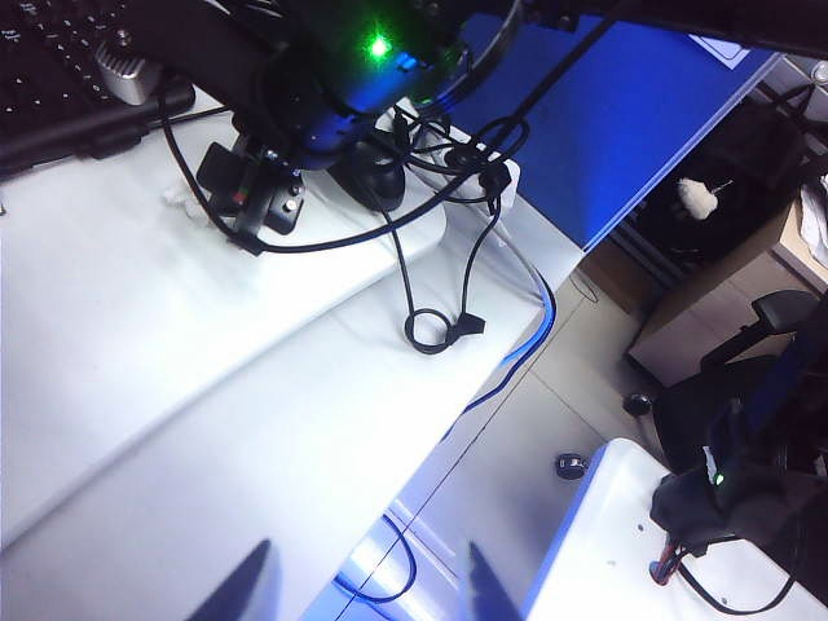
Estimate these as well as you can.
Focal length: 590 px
the paper ball located at (179,202) side relative to gripper (left/right): Left
